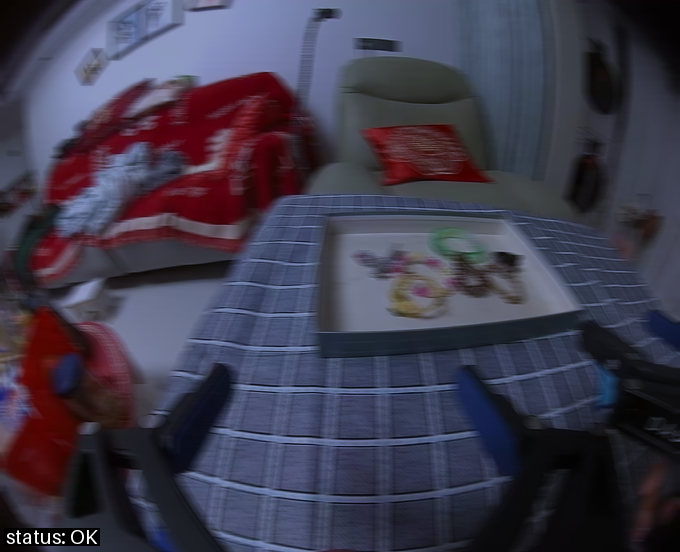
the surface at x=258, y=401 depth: 19 cm.
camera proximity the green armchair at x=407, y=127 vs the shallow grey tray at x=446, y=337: The shallow grey tray.
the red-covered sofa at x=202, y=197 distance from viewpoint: 86 cm.
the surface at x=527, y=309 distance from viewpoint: 25 cm.
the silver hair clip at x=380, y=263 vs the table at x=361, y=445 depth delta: 14 cm.
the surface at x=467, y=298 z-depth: 26 cm.
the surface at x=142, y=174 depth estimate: 97 cm.
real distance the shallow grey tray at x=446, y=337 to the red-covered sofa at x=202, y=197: 99 cm.
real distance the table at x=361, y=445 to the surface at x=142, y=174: 151 cm.
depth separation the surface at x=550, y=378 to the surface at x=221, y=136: 97 cm.
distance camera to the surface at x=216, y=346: 23 cm.
